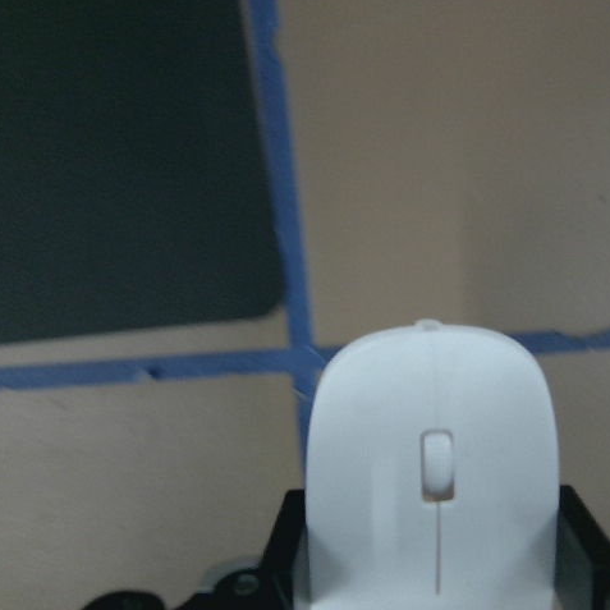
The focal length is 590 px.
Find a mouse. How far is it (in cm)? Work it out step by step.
Location: (434, 478)
Edge pixels: (306, 462), (558, 472)
Size in pixels = √((558 - 306)² + (472 - 462)²) = 252 px
True size ≈ 5.8 cm
Distance = focal length · true size / size in pixels = 590 · 5.8 / 252 = 13.6 cm
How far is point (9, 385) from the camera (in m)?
0.229
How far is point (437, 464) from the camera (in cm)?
13.3
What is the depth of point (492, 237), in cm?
22.9
